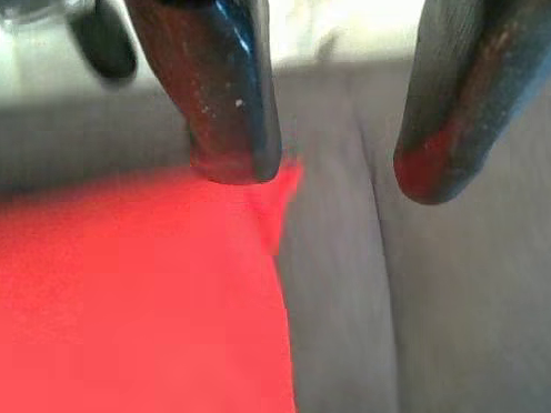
Query: Tell me the distance from the viewpoint to pixel (366, 350). Reply in plain English.
Result: Roughly 33.0 centimeters.
Query: I need the depth offset of pixel (72, 153) relative to pixel (461, 88), please. Reply in plain English.
Result: Depth difference is 21.8 centimeters.
Query: How far from pixel (461, 88) is pixel (510, 214)? Reply in plain English.
Result: My estimate is 30.5 centimeters.
Query: For this image, determine the depth of pixel (314, 363). Reply in plain English.
Result: Maybe 31.6 centimeters.
Query: I want to know how far pixel (149, 113) is from the camera. Reply in plain English.
Result: The camera is 30.1 centimeters from pixel (149, 113).
Query: Please report the distance between the lens and pixel (308, 225). Reply in plain English.
Result: I'd estimate 30.4 centimeters.
